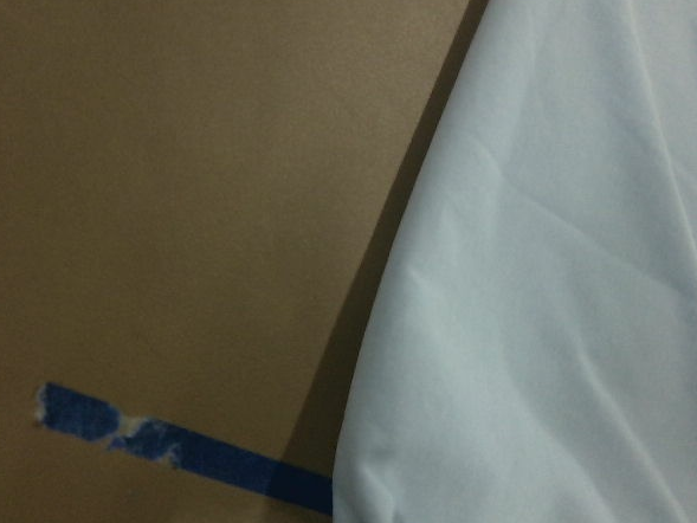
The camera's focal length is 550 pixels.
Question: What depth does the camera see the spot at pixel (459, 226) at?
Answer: Approximately 18.4 centimetres

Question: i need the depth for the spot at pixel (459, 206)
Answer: Approximately 18.5 centimetres

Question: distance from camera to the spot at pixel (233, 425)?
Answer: Approximately 14.9 centimetres

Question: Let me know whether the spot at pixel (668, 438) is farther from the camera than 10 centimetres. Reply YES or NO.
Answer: YES

